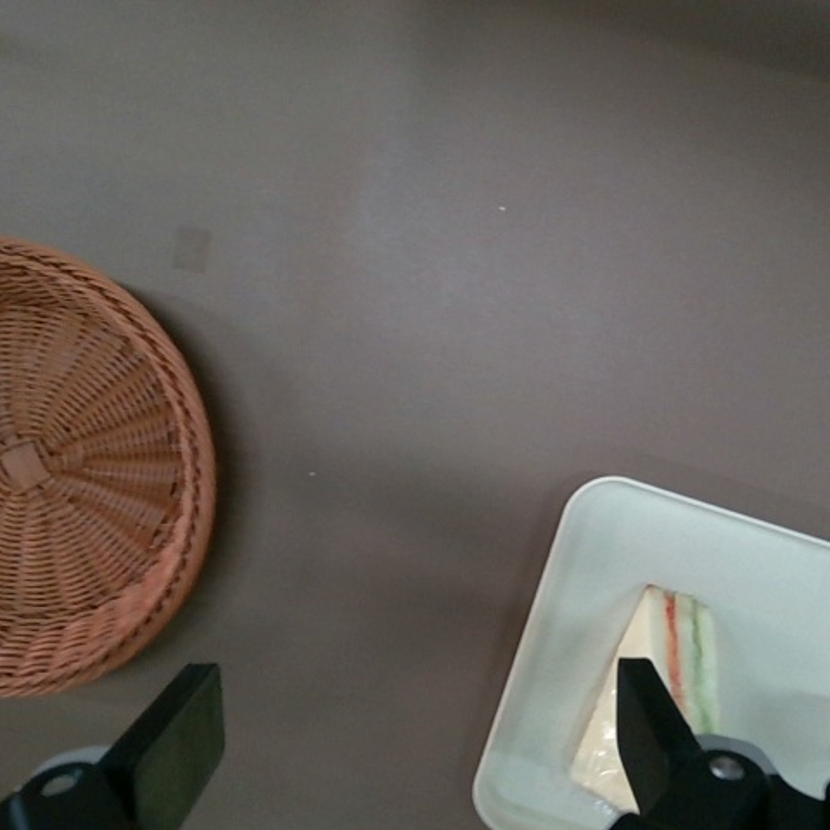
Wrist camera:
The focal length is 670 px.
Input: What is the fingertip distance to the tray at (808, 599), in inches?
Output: 15.2 inches
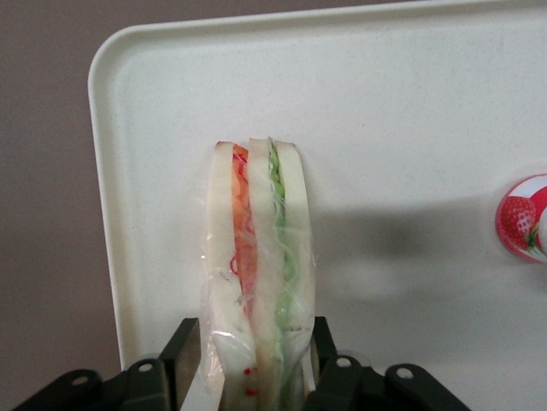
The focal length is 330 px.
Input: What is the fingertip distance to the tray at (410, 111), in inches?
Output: 5.5 inches
